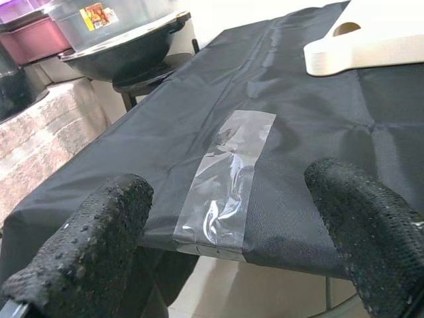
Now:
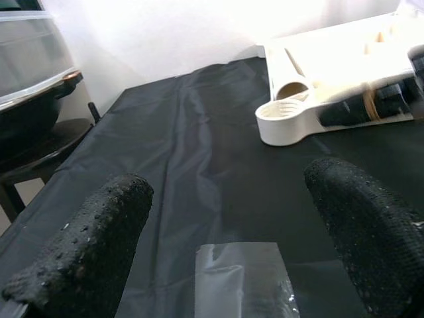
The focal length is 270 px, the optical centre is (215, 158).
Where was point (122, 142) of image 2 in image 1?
[209, 66]
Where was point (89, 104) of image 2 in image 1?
[193, 40]
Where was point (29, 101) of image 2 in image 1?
[151, 33]
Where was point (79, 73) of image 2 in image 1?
[188, 13]
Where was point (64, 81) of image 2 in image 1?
[177, 18]
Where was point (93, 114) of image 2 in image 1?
[195, 48]
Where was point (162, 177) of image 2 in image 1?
[226, 85]
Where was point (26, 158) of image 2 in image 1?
[145, 77]
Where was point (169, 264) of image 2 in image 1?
[212, 122]
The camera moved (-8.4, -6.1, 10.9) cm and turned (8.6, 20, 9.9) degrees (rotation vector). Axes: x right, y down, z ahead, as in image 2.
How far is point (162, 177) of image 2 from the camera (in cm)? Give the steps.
Match in image 1: (226, 85)
Lens distortion: small
Corrected for the turn = (226, 85) rotated by (-8.6, -20, -9.9) degrees = (121, 132)
Shift in y = 132 − 177 = -45 px
Pixels from centre = 132 − 158 = -26 px
Depth = (focal length × move down − pixels from centre × move ahead) / shift = (270 × (-6.1) − (-26) × 10.9) / (-45) = (-1647 − (-283.4)) / (-45) = -1363.6 / (-45) = 30.3 cm
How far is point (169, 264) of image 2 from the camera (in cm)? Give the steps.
Match in image 1: (212, 122)
Lens distortion: small
Corrected for the turn = (212, 122) rotated by (-8.6, -20, -9.9) degrees = (111, 172)
Shift in y = 172 − 264 = -92 px
Pixels from centre = 172 − 158 = 14 px
Depth = (focal length × move down − pixels from centre × move ahead) / shift = (270 × (-6.1) − 14 × 10.9) / (-92) = (-1647 − 152.6) / (-92) = -1799.6 / (-92) = 19.6 cm
